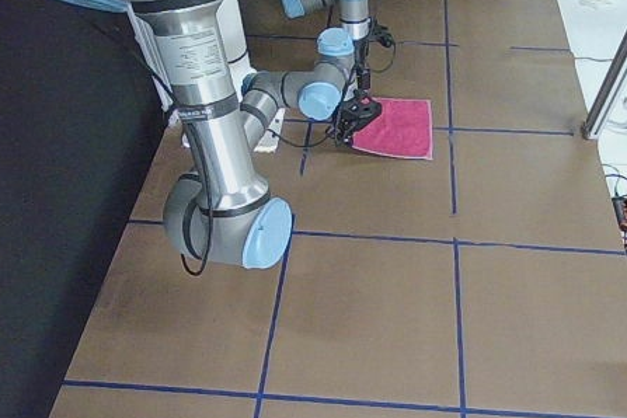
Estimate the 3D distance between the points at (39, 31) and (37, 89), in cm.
10.7
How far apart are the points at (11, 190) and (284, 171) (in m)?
0.61
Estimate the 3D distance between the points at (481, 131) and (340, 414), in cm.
88.4
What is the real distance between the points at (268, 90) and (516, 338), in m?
0.74
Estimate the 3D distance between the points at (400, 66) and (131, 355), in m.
1.14
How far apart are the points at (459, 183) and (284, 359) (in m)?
0.64
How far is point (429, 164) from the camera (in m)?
1.38
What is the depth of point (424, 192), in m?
1.32
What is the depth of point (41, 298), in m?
1.09
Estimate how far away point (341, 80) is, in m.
1.07
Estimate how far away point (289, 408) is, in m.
1.01
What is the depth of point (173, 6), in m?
0.62
